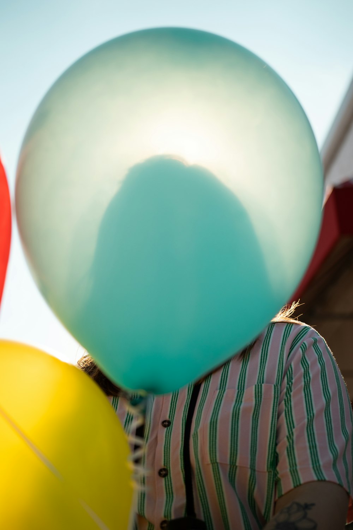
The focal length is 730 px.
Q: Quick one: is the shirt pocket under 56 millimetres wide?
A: No.
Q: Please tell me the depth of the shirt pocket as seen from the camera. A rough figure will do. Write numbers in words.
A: One thousand one hundred fifteen millimetres.
